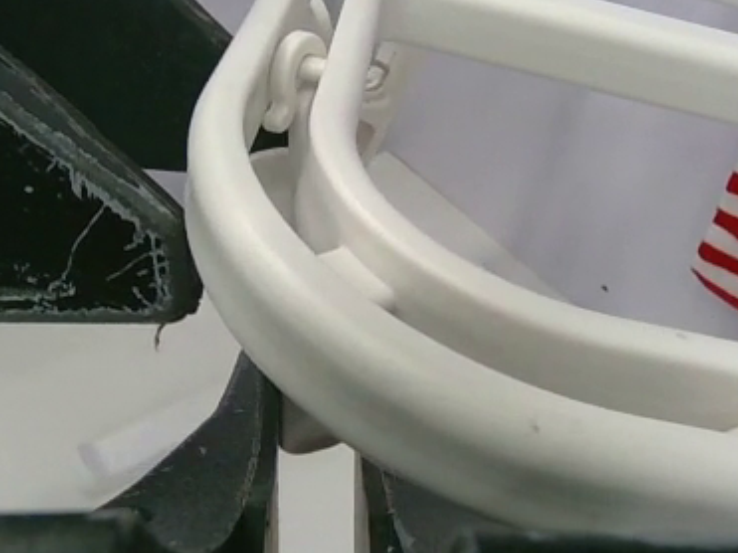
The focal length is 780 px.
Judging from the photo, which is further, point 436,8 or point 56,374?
point 56,374

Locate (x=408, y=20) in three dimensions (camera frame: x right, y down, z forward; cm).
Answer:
(0.7, -4.5, 13.6)

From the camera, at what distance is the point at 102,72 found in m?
0.135

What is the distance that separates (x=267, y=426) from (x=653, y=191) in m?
0.547

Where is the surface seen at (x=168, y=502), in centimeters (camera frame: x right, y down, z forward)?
(-2.0, 2.3, 7.8)

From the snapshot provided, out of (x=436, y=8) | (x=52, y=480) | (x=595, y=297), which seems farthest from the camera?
(x=595, y=297)

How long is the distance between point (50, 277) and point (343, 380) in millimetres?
35

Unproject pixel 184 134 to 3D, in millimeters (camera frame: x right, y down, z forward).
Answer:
(-33, -25, 138)

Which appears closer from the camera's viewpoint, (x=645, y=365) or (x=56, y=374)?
(x=645, y=365)

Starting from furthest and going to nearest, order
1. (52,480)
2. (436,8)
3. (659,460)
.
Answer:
(52,480) → (436,8) → (659,460)

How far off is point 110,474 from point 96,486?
0.61 inches

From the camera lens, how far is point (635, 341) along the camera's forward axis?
0.073 m

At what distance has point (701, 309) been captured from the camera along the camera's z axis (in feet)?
1.939

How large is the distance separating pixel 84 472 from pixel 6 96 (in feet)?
1.642

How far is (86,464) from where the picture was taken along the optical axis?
1.702 ft

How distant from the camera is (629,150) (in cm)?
59.7

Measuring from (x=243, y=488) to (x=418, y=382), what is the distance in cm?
2.6

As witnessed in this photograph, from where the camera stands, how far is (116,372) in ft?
1.945

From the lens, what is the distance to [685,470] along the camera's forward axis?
0.067 meters

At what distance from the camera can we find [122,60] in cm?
13.4

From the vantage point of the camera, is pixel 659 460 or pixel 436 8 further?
pixel 436 8

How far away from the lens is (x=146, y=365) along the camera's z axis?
1.971ft

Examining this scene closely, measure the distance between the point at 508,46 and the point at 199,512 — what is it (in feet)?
0.313
